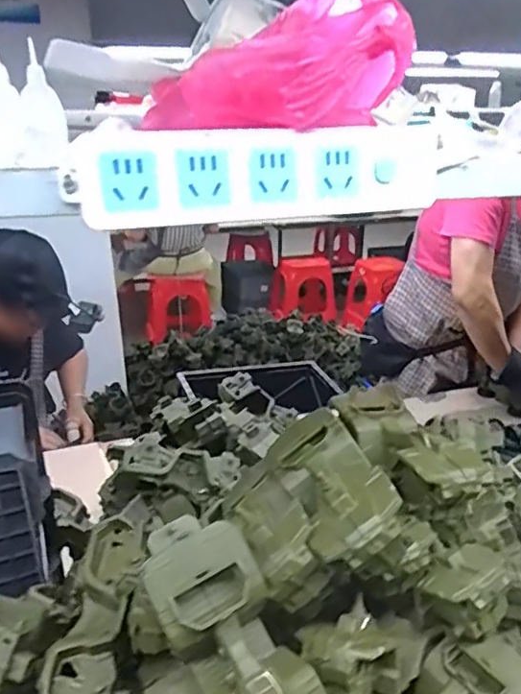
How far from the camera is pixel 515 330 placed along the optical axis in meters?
1.590

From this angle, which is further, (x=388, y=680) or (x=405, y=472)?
(x=405, y=472)

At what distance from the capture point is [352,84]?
0.352 m

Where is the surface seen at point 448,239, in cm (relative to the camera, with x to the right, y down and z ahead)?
(42.5, -24.1, 136.4)

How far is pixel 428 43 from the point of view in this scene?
2.307ft

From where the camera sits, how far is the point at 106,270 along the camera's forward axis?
2148mm

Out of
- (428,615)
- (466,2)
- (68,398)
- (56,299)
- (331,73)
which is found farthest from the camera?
(68,398)

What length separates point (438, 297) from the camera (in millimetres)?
1505

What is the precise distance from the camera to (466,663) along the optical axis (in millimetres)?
520

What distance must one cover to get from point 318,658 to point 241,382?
70.1 centimetres

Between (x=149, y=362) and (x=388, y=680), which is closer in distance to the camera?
(x=388, y=680)

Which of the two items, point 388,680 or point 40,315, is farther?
point 40,315

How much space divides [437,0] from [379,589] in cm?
62.8

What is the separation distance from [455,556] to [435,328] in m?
1.057

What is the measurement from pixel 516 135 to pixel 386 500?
34.8 cm

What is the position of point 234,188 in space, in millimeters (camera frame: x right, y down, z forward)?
(-15, -92, 356)

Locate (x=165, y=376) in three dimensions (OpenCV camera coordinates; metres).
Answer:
(-0.442, 0.142, 2.804)

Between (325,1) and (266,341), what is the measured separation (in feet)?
8.542

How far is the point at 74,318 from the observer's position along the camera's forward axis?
54.01 inches

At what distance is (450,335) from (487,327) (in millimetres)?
194

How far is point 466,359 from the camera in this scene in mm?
1563

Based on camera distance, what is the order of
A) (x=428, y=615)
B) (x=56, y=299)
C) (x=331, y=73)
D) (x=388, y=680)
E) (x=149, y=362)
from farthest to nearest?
(x=149, y=362) > (x=56, y=299) > (x=428, y=615) > (x=388, y=680) > (x=331, y=73)

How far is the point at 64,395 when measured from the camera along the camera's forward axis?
1.692 meters
